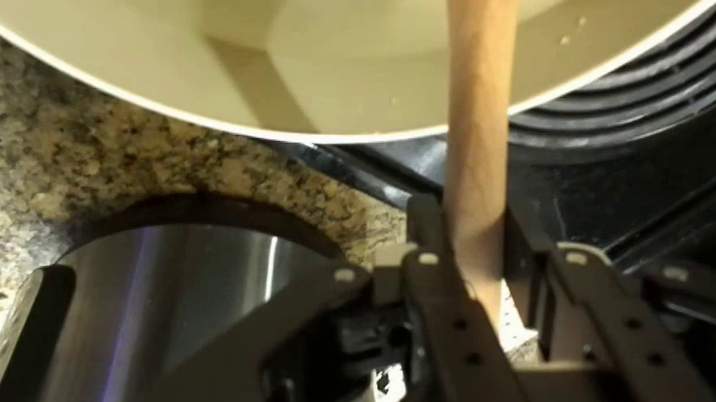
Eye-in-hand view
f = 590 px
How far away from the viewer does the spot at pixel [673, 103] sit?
Roughly 278 millimeters
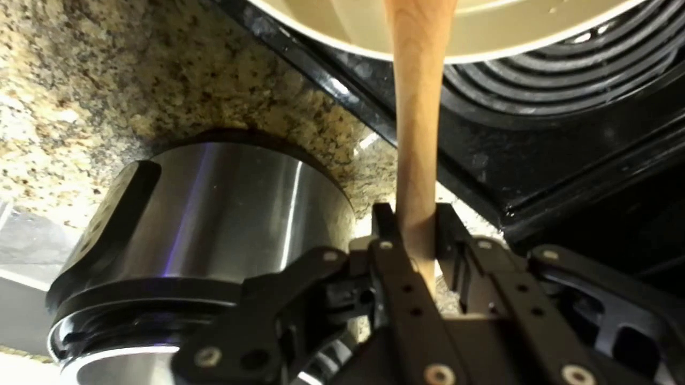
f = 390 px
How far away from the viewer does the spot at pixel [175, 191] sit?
Roughly 302 millimeters
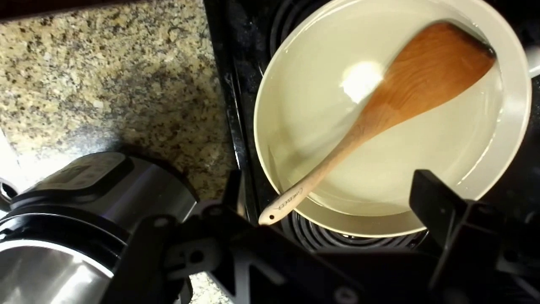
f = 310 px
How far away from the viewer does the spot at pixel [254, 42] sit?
Roughly 372 millimeters
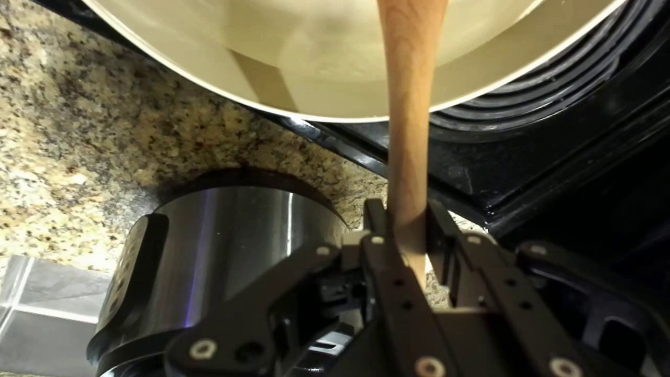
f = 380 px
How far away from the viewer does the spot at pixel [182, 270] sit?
Roughly 310 millimeters
